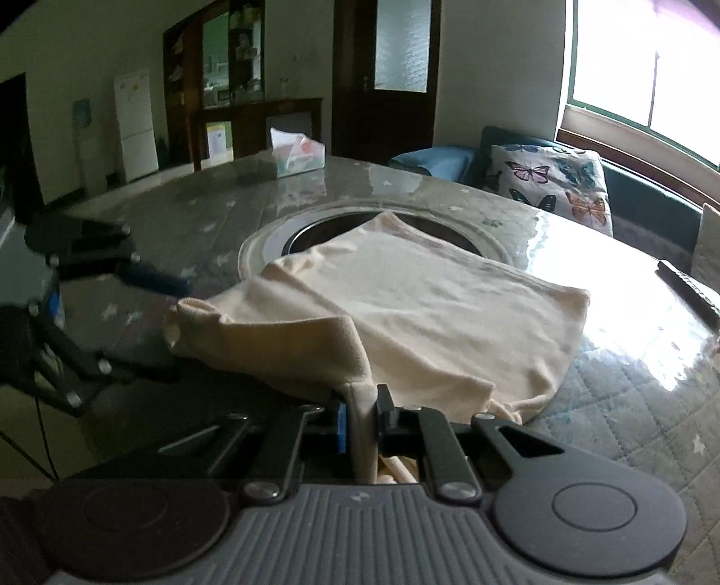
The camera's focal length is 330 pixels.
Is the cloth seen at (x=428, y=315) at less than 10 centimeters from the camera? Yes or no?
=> No.
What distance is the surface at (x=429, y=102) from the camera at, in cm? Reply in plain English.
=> Approximately 184.5 centimeters.
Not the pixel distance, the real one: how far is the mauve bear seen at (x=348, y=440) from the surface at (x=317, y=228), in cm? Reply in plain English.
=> This photo doesn't show any mauve bear.
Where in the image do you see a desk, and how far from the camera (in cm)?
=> (x=203, y=216), 46.1 centimeters
